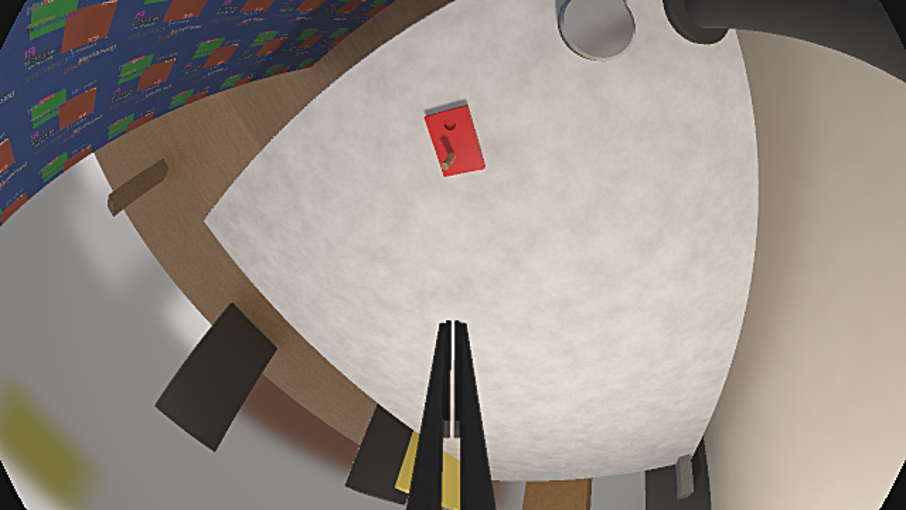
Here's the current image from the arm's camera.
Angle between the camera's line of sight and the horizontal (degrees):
50
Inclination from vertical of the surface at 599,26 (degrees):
90
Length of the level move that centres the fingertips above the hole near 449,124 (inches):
2.9
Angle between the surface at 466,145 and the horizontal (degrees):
0
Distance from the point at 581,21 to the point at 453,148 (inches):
8.8
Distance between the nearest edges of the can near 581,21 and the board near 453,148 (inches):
5.6
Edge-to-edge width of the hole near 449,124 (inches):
0.6
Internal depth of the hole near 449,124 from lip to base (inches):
0.3
